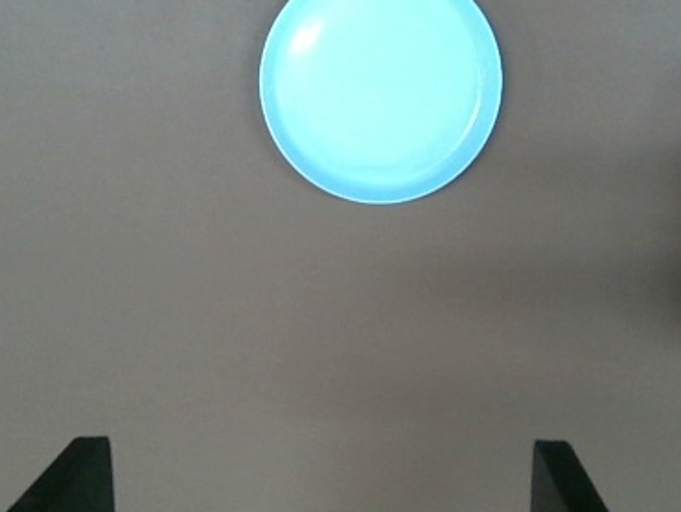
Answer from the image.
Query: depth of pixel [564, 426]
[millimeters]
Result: It's roughly 623 millimeters from the lens.
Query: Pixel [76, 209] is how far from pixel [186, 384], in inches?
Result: That's roughly 7 inches.
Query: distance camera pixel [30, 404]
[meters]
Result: Around 0.64 meters.
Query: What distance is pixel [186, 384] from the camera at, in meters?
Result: About 0.63 meters from the camera.
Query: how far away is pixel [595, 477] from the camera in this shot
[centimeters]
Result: Close to 63 centimeters.
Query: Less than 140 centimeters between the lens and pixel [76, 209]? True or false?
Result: true
